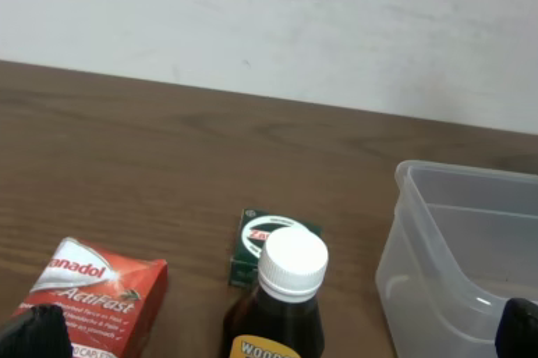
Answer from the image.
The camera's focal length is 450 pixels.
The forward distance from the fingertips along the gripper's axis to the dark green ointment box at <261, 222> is 219 millimeters.
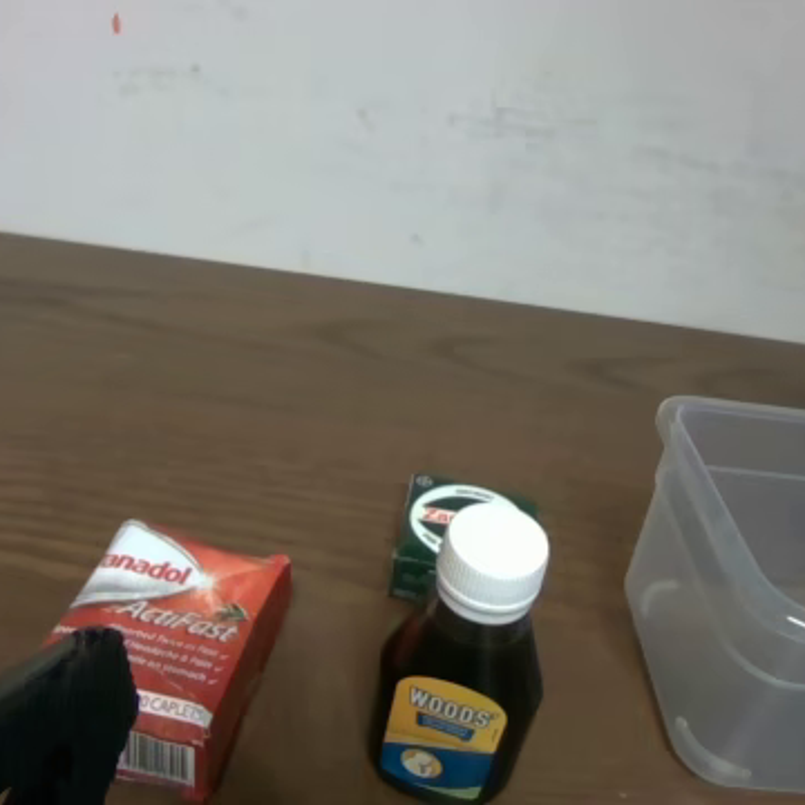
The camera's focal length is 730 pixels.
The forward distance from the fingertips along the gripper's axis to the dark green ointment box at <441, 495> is 219 millimeters.
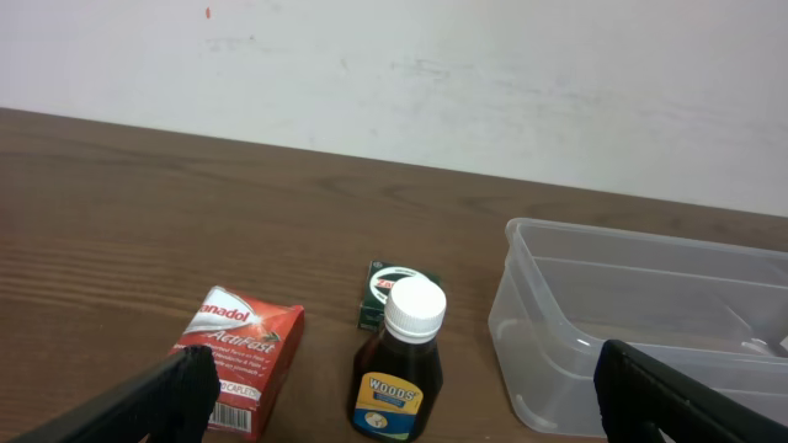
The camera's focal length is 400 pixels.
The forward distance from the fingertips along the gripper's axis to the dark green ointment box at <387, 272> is 219 millimeters.
